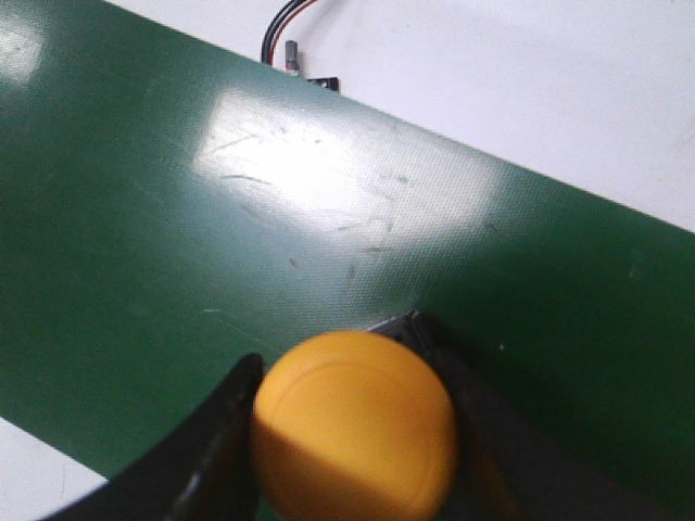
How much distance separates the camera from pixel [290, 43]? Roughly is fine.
around 24 centimeters

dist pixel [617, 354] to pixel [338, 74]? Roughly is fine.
around 17 centimeters

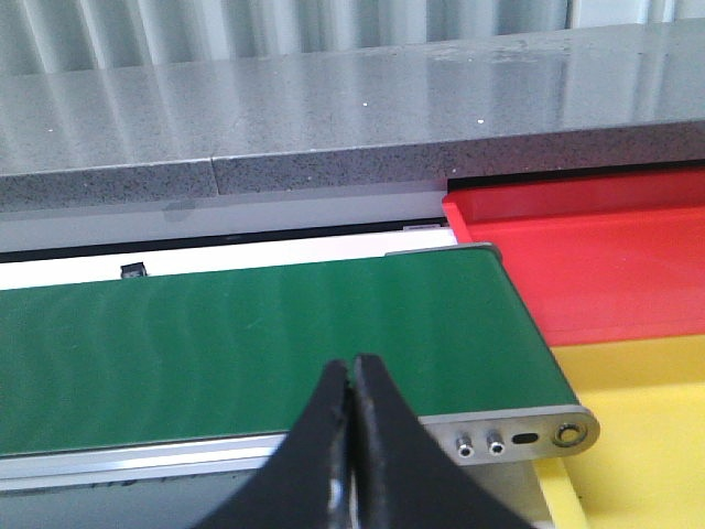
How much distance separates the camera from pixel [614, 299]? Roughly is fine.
around 43 centimeters

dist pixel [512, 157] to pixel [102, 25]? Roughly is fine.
around 78 centimeters

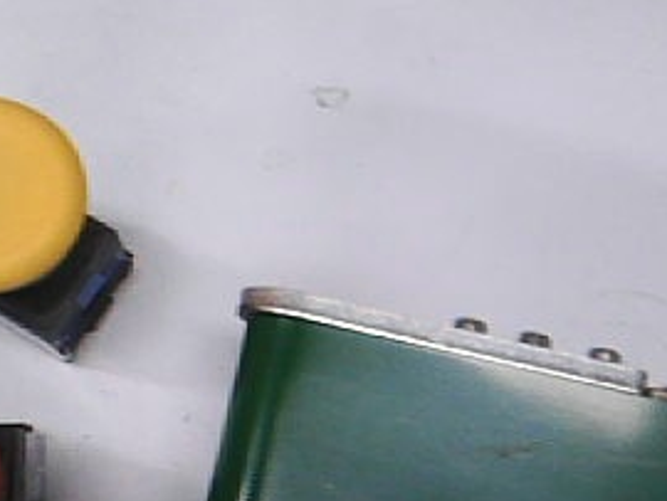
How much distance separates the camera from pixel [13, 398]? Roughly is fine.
around 30 centimeters

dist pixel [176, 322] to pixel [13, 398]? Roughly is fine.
around 4 centimeters

